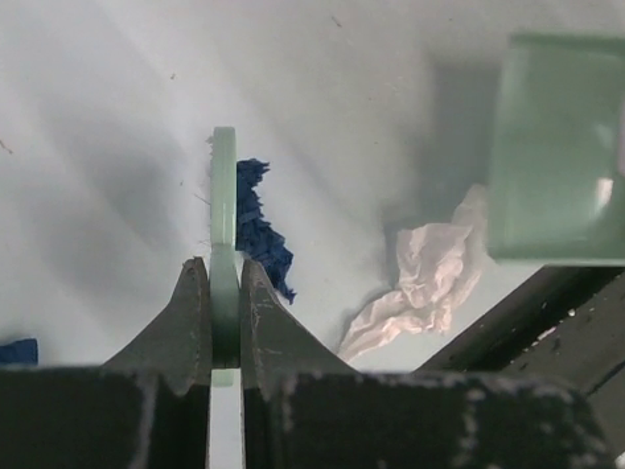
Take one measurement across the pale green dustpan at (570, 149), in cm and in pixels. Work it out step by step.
Actual span ≈ 14.4 cm
Edge pixels: (570, 35), (570, 263)
Span in the image = 263 − 35 = 228 px
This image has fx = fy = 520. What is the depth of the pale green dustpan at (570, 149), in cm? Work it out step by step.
Distance = focal length × actual span ÷ span in the image = 520 × 14.4 ÷ 228 = 32.8 cm
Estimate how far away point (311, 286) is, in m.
0.367
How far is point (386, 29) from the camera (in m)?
0.355
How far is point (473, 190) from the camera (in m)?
0.372
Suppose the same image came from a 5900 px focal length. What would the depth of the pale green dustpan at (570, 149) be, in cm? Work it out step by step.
Distance = focal length × actual span ÷ span in the image = 5900 × 14.4 ÷ 228 = 372.6 cm
